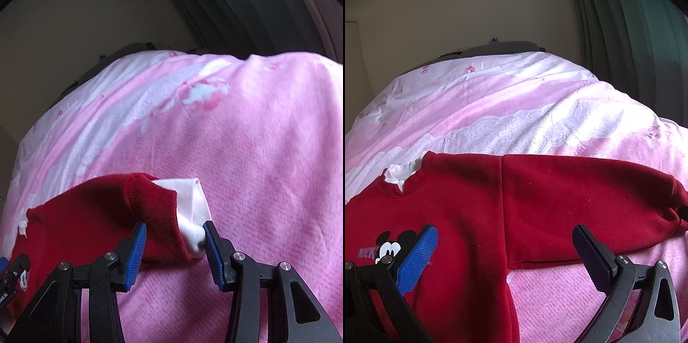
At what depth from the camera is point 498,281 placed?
0.130m

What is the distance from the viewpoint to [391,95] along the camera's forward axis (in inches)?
21.28

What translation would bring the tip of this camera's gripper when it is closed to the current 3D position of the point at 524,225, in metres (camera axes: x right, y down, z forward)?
(0.020, 0.019, 0.046)

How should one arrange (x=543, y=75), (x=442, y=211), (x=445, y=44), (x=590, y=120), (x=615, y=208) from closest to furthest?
(x=615, y=208), (x=442, y=211), (x=590, y=120), (x=543, y=75), (x=445, y=44)

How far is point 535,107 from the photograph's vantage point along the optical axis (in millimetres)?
325

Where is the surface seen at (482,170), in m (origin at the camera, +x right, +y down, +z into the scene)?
(-0.048, -0.002, 0.226)

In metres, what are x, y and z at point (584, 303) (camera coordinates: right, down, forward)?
(0.072, 0.130, 0.112)

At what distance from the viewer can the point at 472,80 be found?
446 mm

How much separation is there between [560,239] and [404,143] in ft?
1.225

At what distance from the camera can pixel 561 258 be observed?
0.147 metres

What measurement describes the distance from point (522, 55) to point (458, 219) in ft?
2.462

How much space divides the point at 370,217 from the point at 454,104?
0.355 m

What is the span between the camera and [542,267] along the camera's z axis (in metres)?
0.150

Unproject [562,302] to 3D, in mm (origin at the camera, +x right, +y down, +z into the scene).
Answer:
(49, 129, 117)

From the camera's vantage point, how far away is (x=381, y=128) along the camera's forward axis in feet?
1.415

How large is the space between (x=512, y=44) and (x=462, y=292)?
204.1 centimetres

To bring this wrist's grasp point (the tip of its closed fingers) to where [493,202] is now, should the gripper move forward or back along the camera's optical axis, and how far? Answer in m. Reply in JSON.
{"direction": "forward", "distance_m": 0.069}

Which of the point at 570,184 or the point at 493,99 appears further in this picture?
the point at 493,99

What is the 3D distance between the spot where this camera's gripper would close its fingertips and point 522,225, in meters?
0.053

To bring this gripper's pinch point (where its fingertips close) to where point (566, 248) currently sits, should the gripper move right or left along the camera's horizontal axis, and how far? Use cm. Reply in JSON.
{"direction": "right", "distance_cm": 6.2}

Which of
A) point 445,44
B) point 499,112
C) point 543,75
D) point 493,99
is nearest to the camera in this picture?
point 499,112

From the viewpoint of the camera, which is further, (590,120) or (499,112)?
(499,112)

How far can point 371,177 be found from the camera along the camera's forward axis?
0.271 metres

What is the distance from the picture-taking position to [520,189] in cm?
20.2

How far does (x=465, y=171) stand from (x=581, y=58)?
7.679 feet

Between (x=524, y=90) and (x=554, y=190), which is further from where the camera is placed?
(x=524, y=90)

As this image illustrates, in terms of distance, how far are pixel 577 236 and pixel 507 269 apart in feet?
0.274
